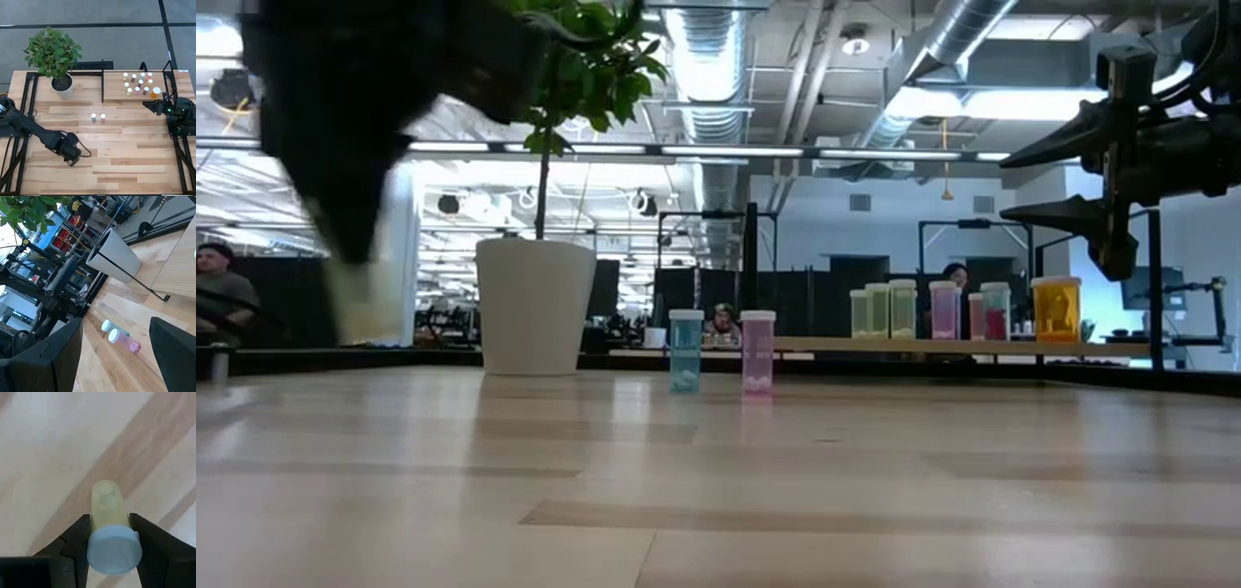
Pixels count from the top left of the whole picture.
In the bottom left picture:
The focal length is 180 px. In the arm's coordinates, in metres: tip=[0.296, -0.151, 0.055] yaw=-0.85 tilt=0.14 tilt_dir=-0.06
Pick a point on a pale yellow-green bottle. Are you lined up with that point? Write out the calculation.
Pale yellow-green bottle: pixel (108, 513)
Going straight down, the gripper lands at: (108, 522)
Error right in the picture ≈ -0.002 m
Error up in the picture ≈ 0.011 m
Picture right, in the arm's axes = (cos(yaw), sin(yaw)) = (cos(-0.85), sin(-0.85)) = (0.660, -0.751)
Picture up, in the arm's axes = (-sin(yaw), cos(yaw)) = (0.751, 0.660)
Move = error right * picture right + error up * picture up = -0.002 * (0.660, -0.751) + 0.011 * (0.751, 0.660) = (0.007, 0.009) m
Target = tip + move = (0.296, -0.151) + (0.007, 0.009) = (0.303, -0.142) m
Distance to move = sqrt(0.007^2 + 0.009^2) = 0.011 m
Lined up (within 0.02 m)? 0.011 < 0.02, so yes
